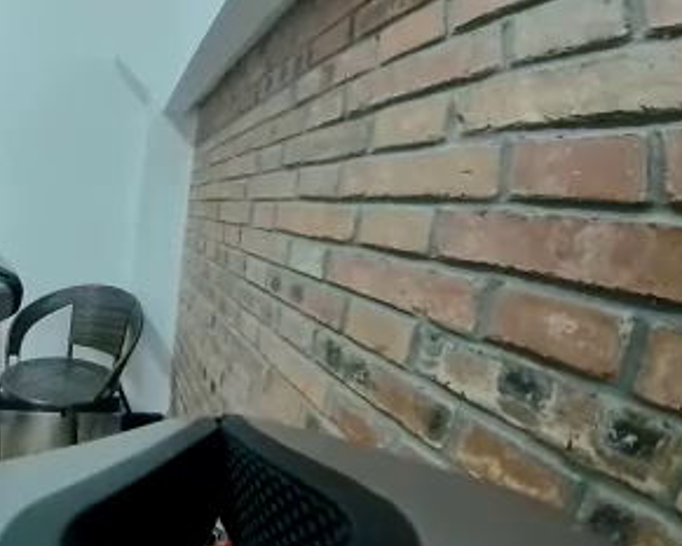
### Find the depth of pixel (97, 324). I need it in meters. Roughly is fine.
Approx. 1.16 m

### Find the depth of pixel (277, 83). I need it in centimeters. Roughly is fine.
Approx. 67 cm

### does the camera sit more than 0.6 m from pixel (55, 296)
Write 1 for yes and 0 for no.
1

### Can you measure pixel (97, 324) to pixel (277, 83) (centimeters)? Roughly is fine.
Approx. 114 cm

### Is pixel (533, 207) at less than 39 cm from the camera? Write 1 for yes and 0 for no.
1

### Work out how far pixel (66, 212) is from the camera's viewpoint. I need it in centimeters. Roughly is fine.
Approx. 112 cm

